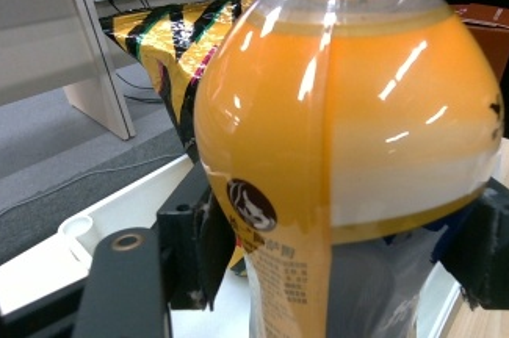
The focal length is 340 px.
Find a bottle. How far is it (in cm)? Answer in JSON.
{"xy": [350, 107], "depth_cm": 5.3}
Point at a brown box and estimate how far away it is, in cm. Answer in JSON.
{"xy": [492, 21], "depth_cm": 20.0}
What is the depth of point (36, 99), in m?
1.854
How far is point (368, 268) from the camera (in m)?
0.065
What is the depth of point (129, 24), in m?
0.210
